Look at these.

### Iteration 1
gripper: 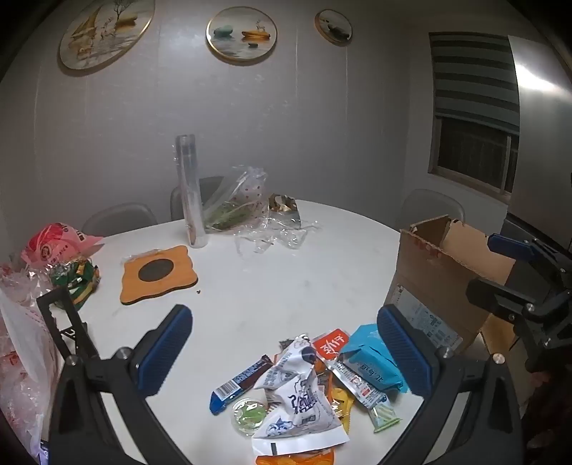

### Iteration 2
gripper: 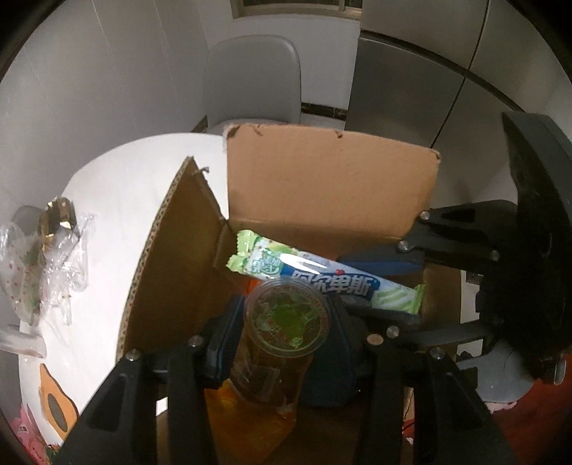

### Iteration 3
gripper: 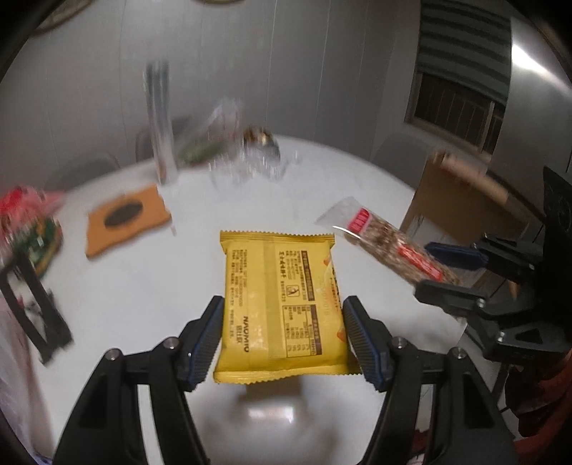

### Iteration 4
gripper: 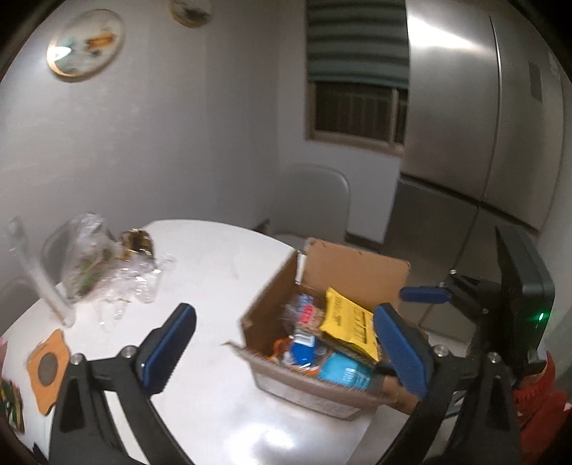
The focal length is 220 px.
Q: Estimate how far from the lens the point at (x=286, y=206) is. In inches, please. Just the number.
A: 44.9
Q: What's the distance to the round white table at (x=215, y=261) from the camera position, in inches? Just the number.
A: 20.9
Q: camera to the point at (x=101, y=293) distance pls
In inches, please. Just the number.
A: 14.7
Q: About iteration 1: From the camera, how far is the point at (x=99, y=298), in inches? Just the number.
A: 13.6
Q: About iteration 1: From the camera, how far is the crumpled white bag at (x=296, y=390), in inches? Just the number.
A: 6.6
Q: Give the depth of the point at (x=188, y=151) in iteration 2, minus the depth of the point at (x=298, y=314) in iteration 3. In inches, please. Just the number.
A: 9.7
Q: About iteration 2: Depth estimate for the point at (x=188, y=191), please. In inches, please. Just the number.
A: 4.1
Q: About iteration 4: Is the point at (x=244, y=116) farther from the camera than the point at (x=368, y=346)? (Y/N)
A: Y
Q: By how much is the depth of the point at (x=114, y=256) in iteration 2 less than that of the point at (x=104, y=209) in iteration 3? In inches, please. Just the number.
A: 2.9
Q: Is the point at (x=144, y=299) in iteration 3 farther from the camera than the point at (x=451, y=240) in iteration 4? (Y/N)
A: N
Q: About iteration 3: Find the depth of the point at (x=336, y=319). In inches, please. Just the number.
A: 4.4
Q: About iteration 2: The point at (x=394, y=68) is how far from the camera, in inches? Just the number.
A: 20.5
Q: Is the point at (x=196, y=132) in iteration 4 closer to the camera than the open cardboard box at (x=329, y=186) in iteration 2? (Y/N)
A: N
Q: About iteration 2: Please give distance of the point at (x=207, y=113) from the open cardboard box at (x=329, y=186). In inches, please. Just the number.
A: 37.9
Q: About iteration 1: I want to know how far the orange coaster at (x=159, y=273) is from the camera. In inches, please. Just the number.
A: 17.0
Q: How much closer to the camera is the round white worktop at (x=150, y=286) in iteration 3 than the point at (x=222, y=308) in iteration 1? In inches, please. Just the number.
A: 4.5
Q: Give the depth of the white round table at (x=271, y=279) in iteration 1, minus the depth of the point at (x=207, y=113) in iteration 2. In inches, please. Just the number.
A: -15.1
